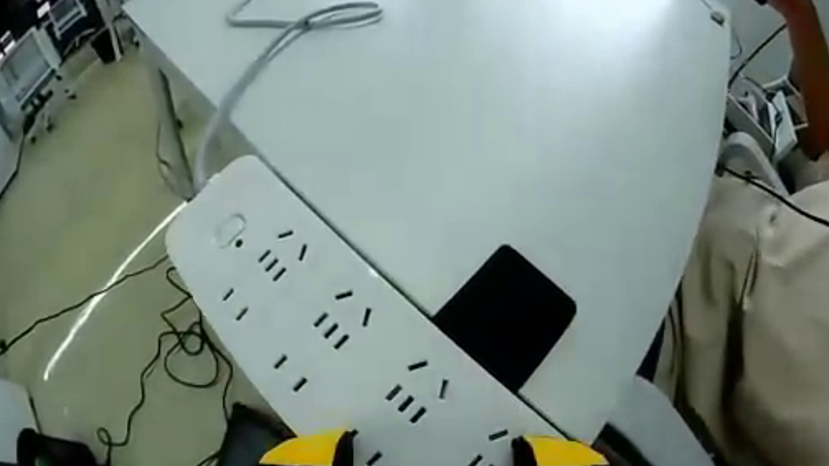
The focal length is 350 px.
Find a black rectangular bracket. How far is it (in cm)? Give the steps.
Location: (504, 314)
Opposite edges: (467, 280), (549, 352)
Apparent span = √((549 − 467)² + (352 − 280)²) = 109 px
Physical span ≈ 5.1 cm
Depth = focal length × physical span ÷ apparent span = 350 × 5.1 ÷ 109 = 16.4 cm
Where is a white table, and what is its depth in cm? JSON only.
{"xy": [521, 95], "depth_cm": 21.8}
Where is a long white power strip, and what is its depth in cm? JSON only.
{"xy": [347, 351], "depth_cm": 13.3}
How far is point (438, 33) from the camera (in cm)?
24.9
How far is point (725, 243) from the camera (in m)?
0.288
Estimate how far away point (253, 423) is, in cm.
73.0
